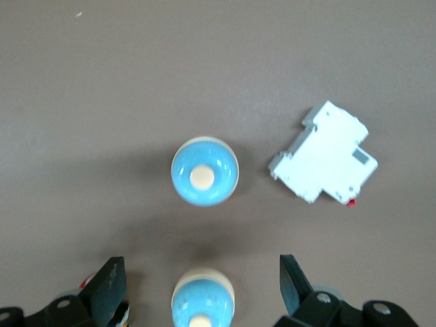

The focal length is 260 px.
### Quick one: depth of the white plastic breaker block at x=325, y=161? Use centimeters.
I'd estimate 21.6 cm.

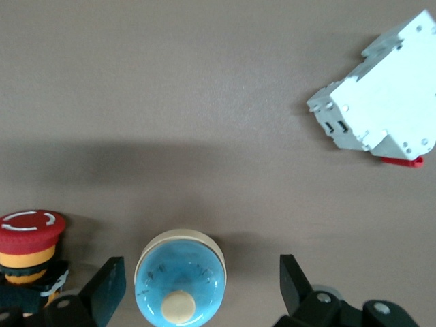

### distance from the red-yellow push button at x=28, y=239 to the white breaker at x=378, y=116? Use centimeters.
Straight line: 21.4 cm.

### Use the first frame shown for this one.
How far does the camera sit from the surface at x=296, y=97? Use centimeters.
Roughly 24.4 cm.

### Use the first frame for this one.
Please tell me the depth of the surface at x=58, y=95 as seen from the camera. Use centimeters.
25.1 cm, roughly.

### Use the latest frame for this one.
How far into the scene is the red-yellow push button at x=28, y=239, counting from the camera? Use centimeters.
Its depth is about 14.8 cm.

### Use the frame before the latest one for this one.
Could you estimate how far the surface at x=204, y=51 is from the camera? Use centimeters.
Maybe 24.2 cm.

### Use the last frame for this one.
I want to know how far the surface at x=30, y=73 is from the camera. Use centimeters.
Its depth is about 16.8 cm.

